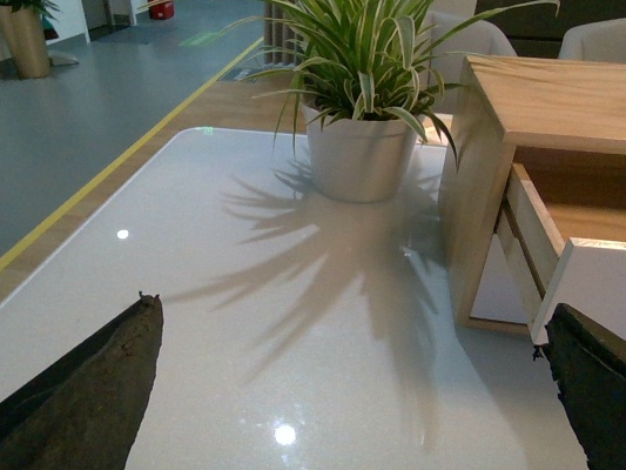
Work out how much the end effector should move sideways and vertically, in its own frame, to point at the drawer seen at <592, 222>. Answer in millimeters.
It's 229 millimetres to the right and 129 millimetres down in the gripper's frame.

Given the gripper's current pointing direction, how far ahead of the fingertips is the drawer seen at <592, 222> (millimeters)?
Approximately 256 millimetres.

